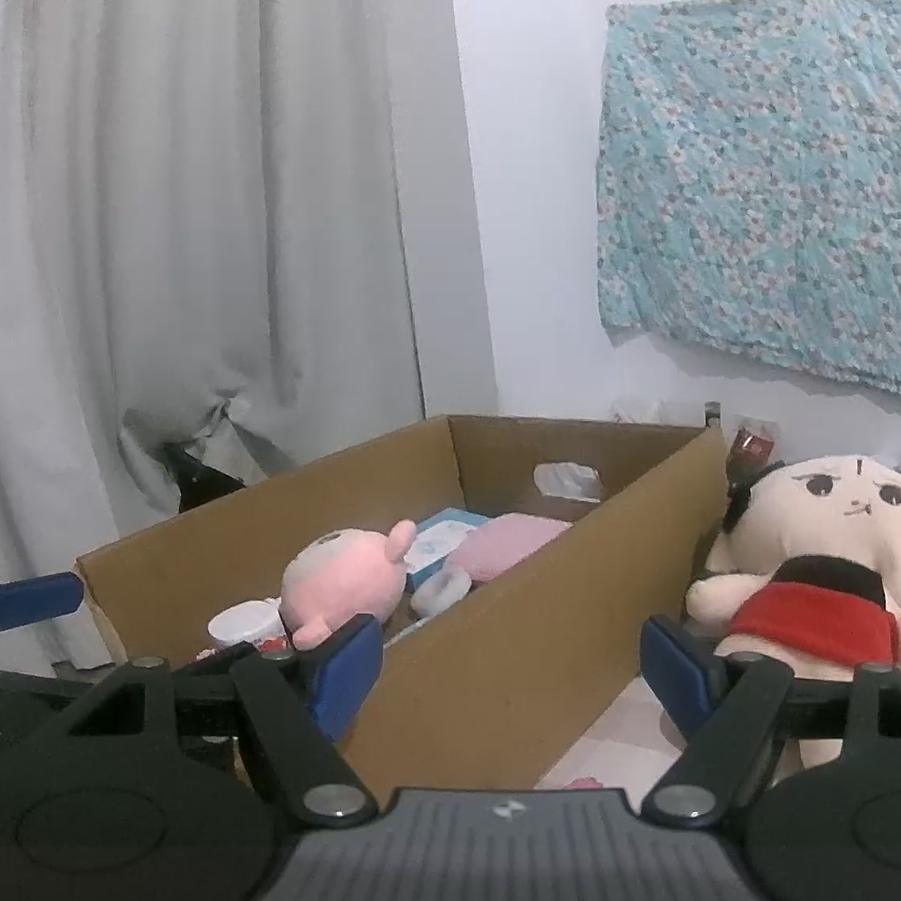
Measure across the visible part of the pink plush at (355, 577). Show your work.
True size ≈ 7.4 cm
Opposite edges: (280, 606), (402, 560)
Apparent size = √((402 − 280)² + (606 − 560)²) = 130 px
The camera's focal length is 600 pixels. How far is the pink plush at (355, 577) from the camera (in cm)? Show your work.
Depth = focal length × true size ÷ apparent size = 600 × 7.4 ÷ 130 = 34.2 cm
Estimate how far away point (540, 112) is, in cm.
160.9
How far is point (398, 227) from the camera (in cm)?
170.8
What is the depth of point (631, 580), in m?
0.311
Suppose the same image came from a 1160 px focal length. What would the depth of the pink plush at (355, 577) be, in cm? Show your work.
Depth = focal length × true size ÷ apparent size = 1160 × 7.4 ÷ 130 = 66.0 cm
